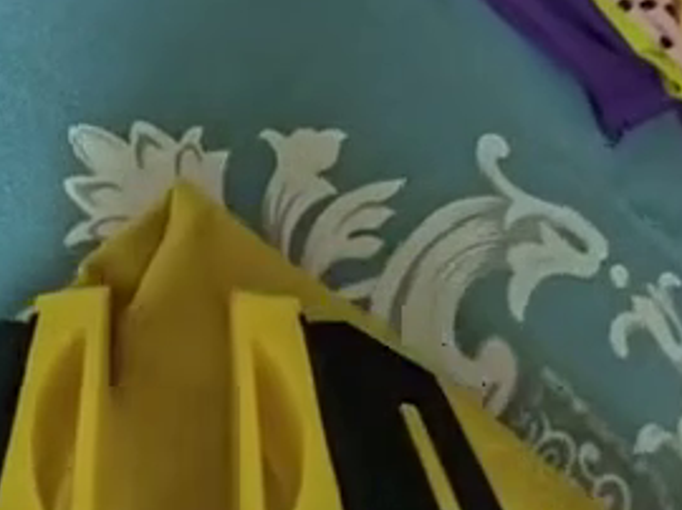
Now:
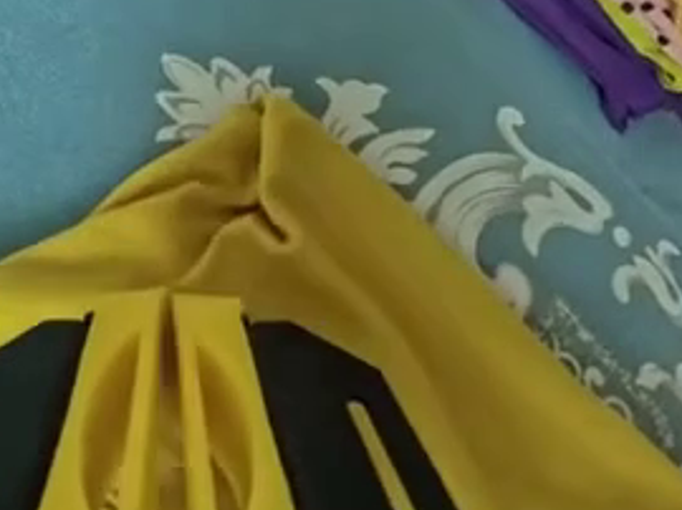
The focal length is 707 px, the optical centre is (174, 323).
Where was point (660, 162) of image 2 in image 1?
[659, 175]
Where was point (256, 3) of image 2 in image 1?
[182, 42]
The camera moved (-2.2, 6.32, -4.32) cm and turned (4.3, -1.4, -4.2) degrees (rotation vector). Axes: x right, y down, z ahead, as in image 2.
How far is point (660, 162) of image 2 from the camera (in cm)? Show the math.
In image 1: (659, 175)
Lens distortion: too large to triangulate
Depth ≈ 36.8 cm
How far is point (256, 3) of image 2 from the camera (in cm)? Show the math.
In image 1: (182, 42)
Lens distortion: too large to triangulate
Depth ≈ 32.1 cm
